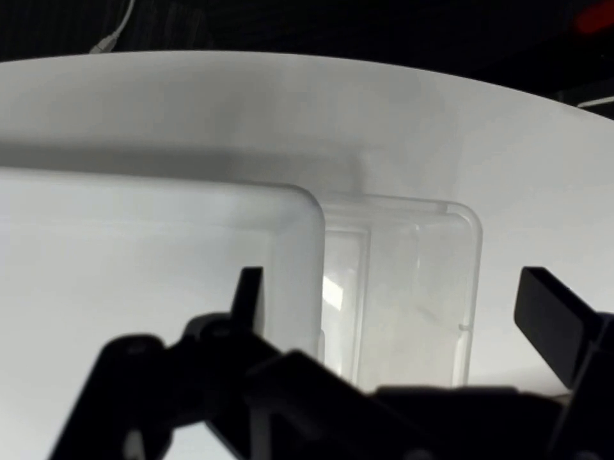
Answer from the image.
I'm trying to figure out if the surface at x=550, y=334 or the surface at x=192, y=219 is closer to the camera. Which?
the surface at x=550, y=334

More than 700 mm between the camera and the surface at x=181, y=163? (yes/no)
no

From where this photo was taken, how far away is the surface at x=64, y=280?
approximately 203 mm

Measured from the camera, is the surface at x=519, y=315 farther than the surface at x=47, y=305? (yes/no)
no

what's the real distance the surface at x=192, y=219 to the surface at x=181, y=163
approximately 142 mm

